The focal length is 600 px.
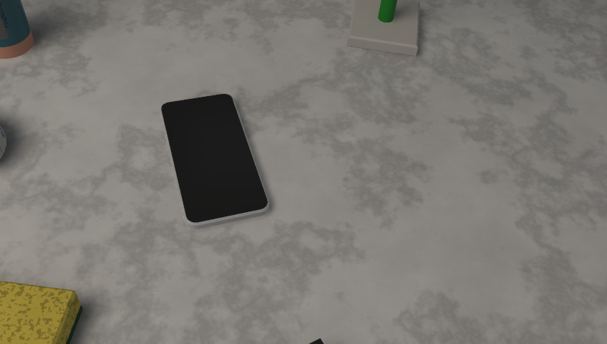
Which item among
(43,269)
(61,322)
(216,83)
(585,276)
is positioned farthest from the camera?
(216,83)

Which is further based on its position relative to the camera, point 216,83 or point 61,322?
point 216,83

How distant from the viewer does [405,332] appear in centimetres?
46.2

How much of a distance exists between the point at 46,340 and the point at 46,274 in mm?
77

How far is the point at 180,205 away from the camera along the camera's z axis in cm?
52.3

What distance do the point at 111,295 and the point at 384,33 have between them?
415mm

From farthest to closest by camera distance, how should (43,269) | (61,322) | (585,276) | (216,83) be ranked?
(216,83), (585,276), (43,269), (61,322)

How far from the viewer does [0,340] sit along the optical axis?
0.407 meters

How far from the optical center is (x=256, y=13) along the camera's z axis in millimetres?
719

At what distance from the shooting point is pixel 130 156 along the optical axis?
558 millimetres

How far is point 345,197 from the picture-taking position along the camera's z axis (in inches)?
21.43

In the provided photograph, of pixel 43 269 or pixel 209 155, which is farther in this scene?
pixel 209 155

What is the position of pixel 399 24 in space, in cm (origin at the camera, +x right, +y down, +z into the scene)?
(11.1, -17.2, 69.9)

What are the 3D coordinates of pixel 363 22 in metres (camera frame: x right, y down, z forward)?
(0.070, -0.174, 0.697)

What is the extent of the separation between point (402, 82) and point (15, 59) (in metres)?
0.415

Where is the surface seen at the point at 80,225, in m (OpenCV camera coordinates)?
(-0.188, 0.045, 0.504)

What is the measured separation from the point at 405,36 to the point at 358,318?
35.5 cm

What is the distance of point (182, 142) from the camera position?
563 millimetres

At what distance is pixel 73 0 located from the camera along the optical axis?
2.330 feet

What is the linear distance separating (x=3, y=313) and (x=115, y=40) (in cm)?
34.8

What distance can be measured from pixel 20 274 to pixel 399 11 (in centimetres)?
49.8

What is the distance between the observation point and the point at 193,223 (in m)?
0.505
